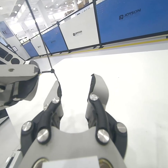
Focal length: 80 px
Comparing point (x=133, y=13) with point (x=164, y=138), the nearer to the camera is point (x=164, y=138).
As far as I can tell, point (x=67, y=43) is 254.0 centimetres from the camera.
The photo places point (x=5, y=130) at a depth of 112.4 centimetres.
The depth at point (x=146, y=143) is 16.0 centimetres.
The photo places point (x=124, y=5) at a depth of 138.2 centimetres.
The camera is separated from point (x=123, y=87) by 27.6 centimetres.
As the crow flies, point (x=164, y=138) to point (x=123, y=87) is 14.9 centimetres.
